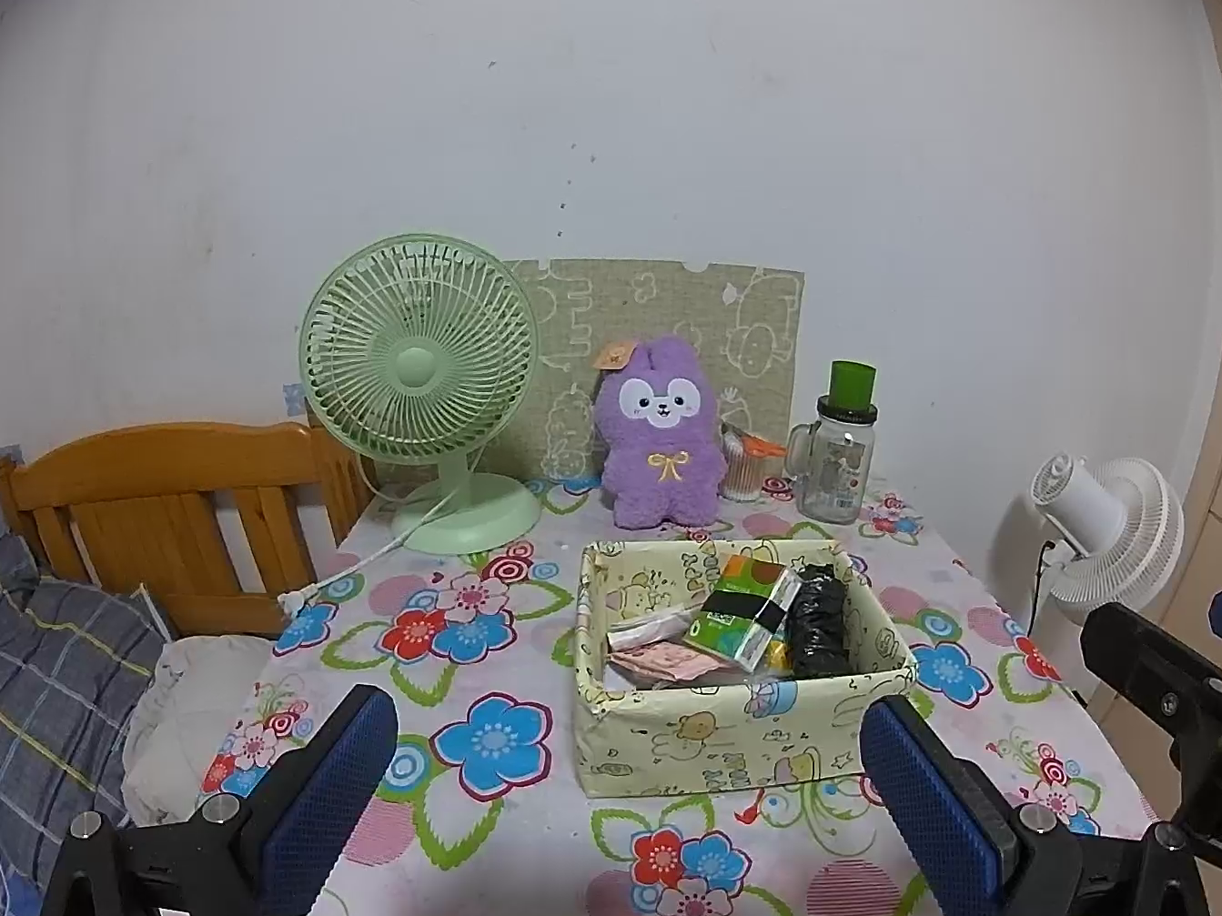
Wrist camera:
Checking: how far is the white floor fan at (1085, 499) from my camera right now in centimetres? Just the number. 61.2
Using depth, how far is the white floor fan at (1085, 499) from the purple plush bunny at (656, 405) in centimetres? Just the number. 64.5
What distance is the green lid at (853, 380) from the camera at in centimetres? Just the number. 56.9
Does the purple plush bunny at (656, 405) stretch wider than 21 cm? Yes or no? no
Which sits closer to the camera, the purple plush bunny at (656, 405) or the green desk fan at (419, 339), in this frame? green desk fan
